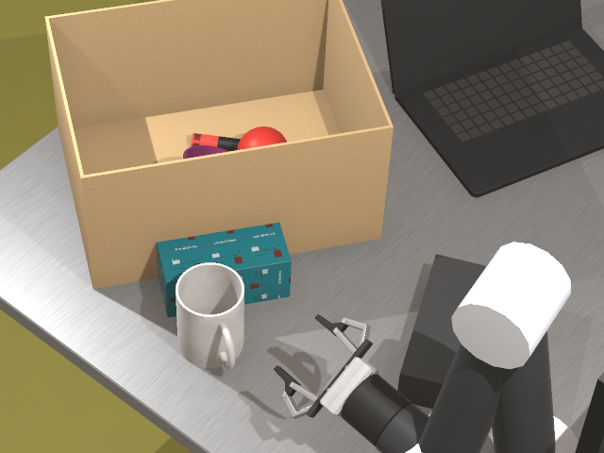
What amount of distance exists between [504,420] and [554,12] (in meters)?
0.913

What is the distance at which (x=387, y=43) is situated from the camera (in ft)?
7.558

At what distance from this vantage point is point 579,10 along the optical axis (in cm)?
243.5

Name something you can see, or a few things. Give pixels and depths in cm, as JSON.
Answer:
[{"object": "laptop", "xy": [497, 84], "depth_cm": 236.0}, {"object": "box", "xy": [234, 251], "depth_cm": 204.9}]

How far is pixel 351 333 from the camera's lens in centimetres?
206.5

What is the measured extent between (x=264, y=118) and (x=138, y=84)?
19.4 cm

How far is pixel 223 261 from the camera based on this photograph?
2037 mm

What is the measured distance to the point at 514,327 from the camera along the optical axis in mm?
1554

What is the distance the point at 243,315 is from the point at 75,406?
3.349 ft

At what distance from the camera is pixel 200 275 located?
2.004m

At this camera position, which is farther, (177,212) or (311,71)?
(311,71)

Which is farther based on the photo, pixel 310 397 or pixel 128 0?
pixel 128 0

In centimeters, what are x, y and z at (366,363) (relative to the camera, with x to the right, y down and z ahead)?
(7.6, 16.1, 184.4)

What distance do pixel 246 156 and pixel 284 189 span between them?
90mm

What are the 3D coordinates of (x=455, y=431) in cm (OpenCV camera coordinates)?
(16.7, 22.3, 171.3)

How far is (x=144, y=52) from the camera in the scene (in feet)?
7.237

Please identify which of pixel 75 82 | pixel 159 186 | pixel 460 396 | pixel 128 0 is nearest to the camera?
pixel 460 396

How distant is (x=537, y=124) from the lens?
7.575ft
